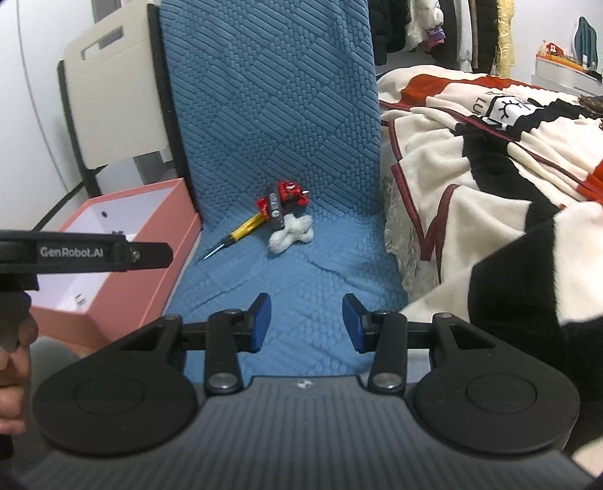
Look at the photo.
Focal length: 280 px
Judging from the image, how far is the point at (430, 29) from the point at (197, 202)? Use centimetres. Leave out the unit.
130.2
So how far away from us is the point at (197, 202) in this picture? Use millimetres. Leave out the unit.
549
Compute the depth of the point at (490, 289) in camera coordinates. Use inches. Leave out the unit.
6.9
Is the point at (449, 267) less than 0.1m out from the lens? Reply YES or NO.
NO
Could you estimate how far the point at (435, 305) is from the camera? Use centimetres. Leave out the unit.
22.0
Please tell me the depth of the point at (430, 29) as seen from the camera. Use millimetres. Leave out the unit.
975
